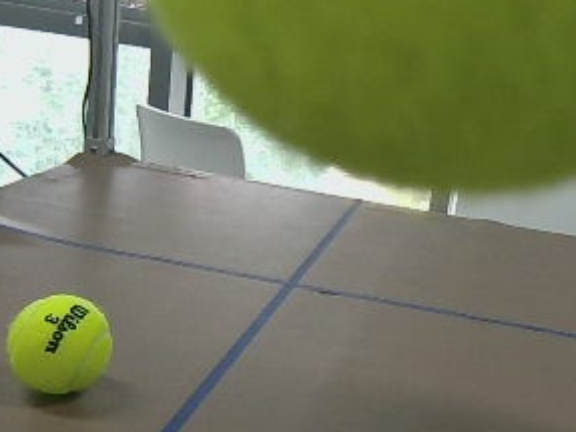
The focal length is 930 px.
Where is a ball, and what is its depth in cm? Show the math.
Location: (61, 334)
Edges: (9, 354), (111, 334)
Size in the image = √((111 - 9)² + (354 - 334)²) = 104 px
Real size ≈ 6.7 cm
Distance = focal length · real size / size in the image = 930 · 6.7 / 104 = 59.9 cm
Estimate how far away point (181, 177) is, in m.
1.275
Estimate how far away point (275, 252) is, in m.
1.025
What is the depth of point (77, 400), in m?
0.644
